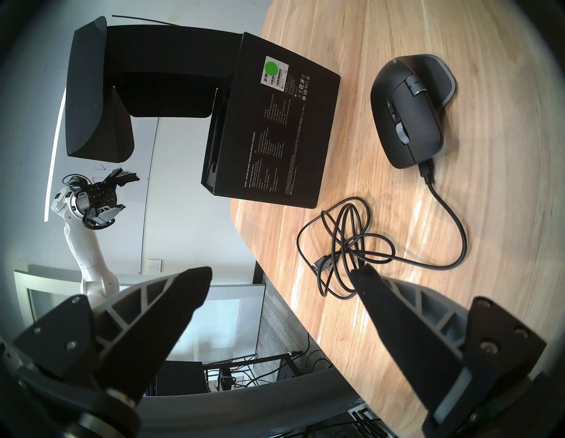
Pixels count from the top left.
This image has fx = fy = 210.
Prompt: Should the robot plan a wider path for the black mouse than for the black box at pixel [269, 133]? Answer in JSON.
Response: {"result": "no"}

Prompt: Shooting from very close at one fixed distance, which of the black mouse or the black box at pixel [269, 133] would need more photos stitched together to cover all of it? Answer in JSON.
Response: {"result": "the black box"}

